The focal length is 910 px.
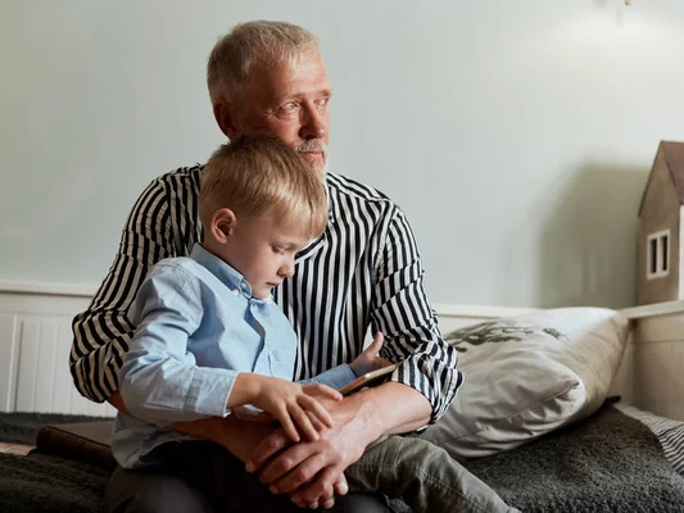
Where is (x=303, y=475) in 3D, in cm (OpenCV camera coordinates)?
(-5, 29, 119)

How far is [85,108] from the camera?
2.52m

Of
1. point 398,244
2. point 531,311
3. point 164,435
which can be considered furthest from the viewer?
point 531,311

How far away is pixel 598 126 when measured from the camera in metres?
2.67

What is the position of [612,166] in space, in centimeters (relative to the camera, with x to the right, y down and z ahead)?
(79, -26, 267)

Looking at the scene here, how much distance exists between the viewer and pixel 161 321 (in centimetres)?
120

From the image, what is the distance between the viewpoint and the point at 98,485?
60.0 inches

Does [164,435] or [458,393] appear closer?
[164,435]

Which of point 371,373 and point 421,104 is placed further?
point 421,104

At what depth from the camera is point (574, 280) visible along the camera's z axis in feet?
8.64

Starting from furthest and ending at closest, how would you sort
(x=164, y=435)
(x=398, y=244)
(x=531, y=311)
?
(x=531, y=311) → (x=398, y=244) → (x=164, y=435)

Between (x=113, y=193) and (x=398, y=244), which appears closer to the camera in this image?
(x=398, y=244)

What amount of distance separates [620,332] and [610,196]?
53cm

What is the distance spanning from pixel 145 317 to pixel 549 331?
1141mm

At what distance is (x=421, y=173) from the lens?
8.56 ft

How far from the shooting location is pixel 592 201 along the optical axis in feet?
8.70

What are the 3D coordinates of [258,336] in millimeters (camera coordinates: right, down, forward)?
(-121, 116, 1322)

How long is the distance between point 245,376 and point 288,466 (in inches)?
5.2

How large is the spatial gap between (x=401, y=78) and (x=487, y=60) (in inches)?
10.1

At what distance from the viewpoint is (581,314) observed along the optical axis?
2274mm

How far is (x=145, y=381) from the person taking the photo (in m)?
1.15

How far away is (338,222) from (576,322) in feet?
2.92

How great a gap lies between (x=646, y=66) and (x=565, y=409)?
1.36 m
